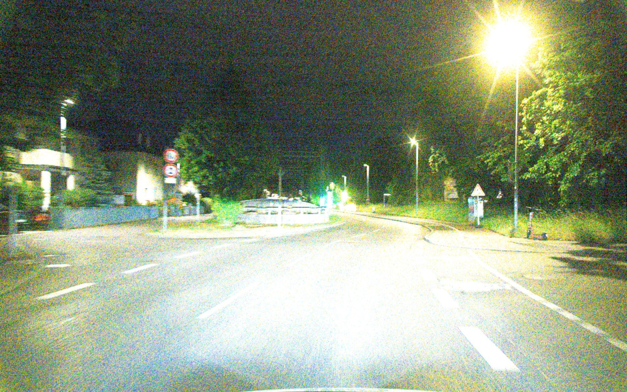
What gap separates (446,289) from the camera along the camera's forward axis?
369 inches

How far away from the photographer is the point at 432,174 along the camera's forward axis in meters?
66.5

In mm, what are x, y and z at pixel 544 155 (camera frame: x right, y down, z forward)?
(11529, -1836, 26933)

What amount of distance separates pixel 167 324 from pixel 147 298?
2014 millimetres

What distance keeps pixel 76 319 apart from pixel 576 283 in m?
8.75

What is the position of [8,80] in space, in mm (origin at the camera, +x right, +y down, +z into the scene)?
(-7102, -2459, 12067)

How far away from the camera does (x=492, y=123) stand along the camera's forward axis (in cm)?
3369

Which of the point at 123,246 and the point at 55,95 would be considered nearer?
the point at 55,95

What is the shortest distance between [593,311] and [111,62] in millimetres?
10718

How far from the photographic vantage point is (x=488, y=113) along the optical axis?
3860cm

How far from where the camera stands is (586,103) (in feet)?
56.5

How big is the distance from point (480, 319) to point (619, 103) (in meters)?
16.7

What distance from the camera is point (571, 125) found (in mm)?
20935

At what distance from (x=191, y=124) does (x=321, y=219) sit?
37.4ft

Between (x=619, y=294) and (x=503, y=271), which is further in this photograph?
(x=503, y=271)

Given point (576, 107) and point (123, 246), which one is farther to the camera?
point (576, 107)

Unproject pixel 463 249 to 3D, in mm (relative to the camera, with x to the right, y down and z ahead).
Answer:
(4973, 1860, 18108)

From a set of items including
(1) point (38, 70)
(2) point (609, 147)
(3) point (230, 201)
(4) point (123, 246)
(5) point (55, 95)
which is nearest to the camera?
(1) point (38, 70)

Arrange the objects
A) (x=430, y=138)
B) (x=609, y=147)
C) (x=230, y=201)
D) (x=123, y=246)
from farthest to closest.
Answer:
(x=430, y=138) > (x=230, y=201) > (x=609, y=147) > (x=123, y=246)

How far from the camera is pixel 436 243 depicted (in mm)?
20757

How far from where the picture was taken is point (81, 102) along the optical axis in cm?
1239

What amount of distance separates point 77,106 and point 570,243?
16605 millimetres

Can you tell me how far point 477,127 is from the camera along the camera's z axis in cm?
4145
